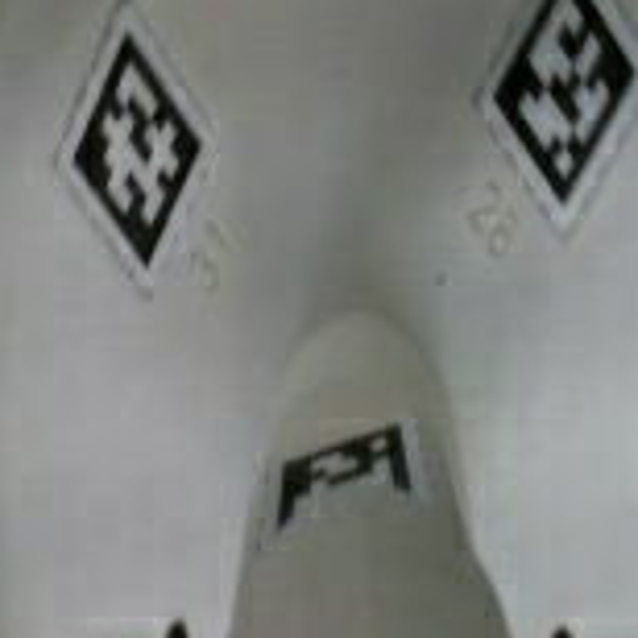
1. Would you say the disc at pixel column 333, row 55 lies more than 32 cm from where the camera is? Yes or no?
No
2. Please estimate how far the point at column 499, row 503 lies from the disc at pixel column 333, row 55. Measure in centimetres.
6.7 cm
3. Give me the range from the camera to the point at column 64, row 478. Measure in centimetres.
15.5 cm
